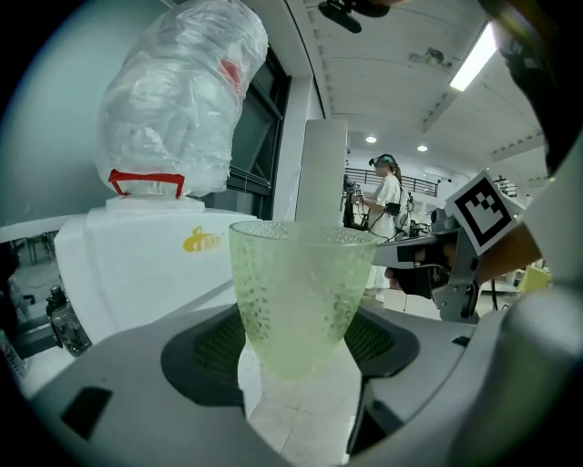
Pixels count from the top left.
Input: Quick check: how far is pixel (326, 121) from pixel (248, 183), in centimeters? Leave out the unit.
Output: 100.1
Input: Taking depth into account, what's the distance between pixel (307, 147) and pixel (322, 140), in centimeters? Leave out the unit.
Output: 15.5
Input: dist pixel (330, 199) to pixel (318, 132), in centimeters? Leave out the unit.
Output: 68.6
